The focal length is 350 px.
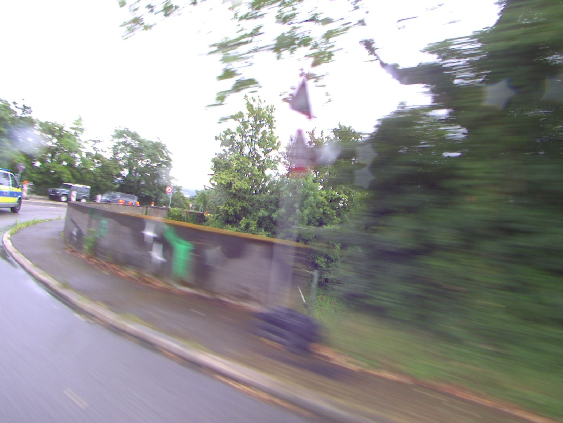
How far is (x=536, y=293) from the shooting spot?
4.04 meters

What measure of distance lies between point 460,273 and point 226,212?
29.1 meters

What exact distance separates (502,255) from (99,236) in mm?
7451

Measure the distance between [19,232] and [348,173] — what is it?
10.4 m

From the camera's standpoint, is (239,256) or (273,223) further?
(273,223)

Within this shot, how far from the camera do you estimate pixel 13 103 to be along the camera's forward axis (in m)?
36.7

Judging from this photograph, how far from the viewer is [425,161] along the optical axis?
4797 millimetres

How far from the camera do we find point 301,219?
93.7ft

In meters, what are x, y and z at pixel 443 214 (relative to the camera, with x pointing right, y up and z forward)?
(2.18, -0.04, 4.62)

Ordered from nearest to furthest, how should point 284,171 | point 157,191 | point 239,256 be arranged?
point 239,256 < point 284,171 < point 157,191

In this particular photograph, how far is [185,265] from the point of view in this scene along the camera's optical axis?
5981 millimetres

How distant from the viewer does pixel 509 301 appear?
431cm

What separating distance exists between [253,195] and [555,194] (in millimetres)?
29614

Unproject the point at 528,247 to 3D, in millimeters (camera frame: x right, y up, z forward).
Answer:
(2878, -404, 3973)

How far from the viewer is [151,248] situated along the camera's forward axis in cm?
644

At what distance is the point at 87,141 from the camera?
41276 mm

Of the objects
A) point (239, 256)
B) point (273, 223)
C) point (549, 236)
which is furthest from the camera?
point (273, 223)

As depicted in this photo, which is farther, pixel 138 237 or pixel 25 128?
pixel 25 128

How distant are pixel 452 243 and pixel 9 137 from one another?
1744 inches

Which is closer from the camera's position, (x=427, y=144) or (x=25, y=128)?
(x=427, y=144)

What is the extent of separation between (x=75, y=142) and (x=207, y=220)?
19326 mm

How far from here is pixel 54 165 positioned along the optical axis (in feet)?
127

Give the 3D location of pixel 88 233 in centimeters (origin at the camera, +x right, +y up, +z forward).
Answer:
(-432, -49, 789)
